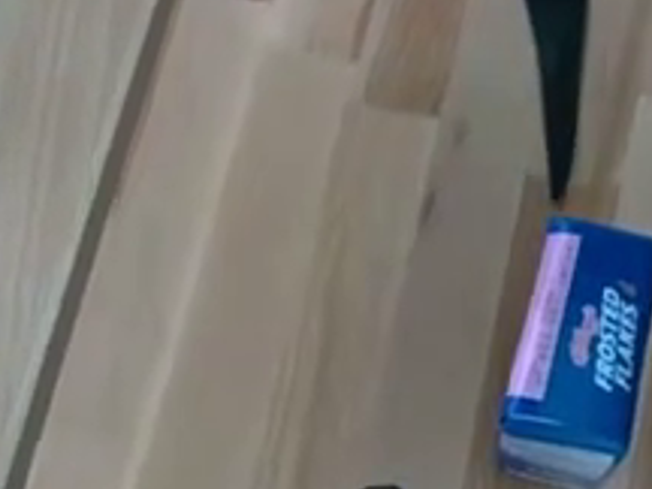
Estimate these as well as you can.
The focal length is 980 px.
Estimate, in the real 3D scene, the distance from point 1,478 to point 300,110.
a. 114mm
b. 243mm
b. 243mm
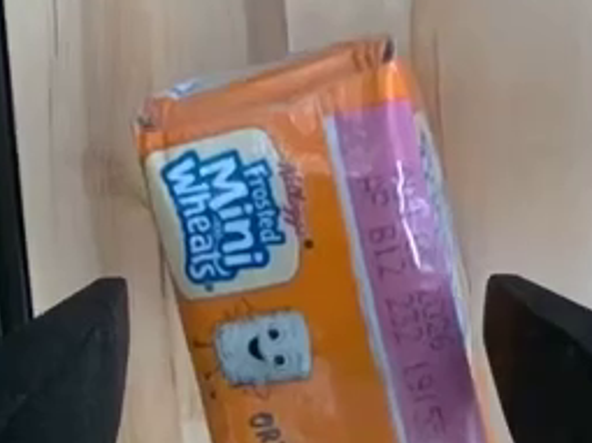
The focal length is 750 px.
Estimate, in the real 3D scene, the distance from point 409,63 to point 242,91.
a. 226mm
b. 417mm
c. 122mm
c. 122mm
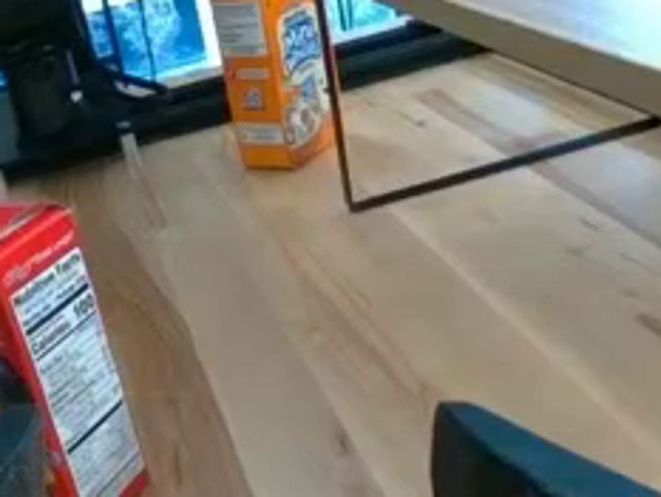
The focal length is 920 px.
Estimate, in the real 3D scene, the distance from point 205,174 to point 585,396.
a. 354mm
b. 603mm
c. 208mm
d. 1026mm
a. 354mm
